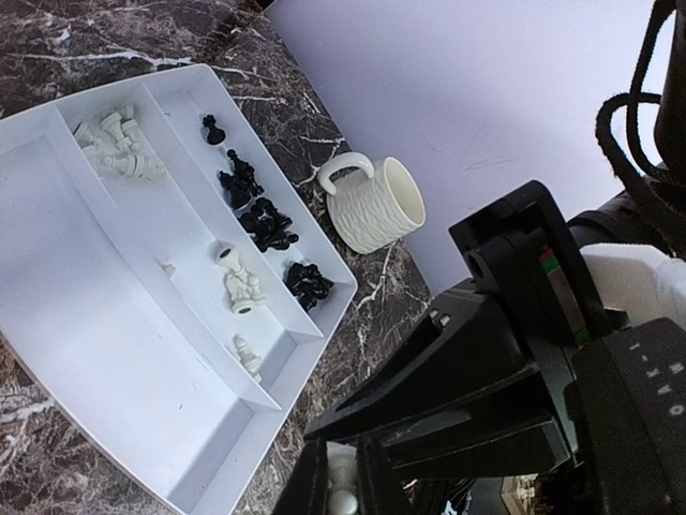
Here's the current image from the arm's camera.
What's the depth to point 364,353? 400 mm
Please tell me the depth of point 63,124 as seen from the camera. 179 mm
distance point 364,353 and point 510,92 438 mm
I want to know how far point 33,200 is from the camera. 176 mm
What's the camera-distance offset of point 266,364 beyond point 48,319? 112 mm
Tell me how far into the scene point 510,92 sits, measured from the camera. 481 mm
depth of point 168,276 233 mm
